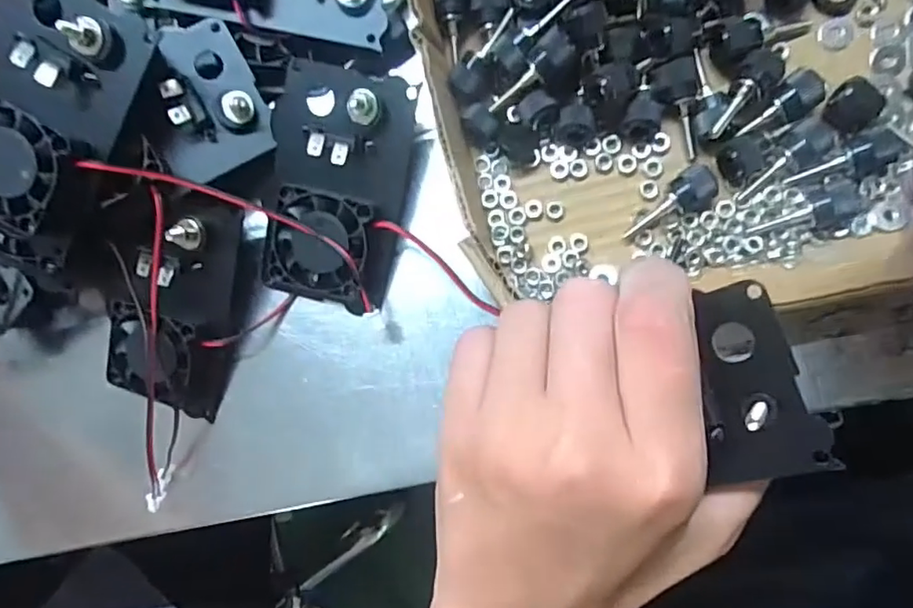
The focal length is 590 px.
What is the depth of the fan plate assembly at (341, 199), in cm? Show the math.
Endpoints: (356, 69), (315, 299)
True span ≈ 9.2 cm
Span in the image = sqrt((356 - 315)^2 + (299 - 69)^2) = 234 px
Distance from the camera = focal length * true span / span in the image = 590 * 9.2 / 234 = 23.2 cm
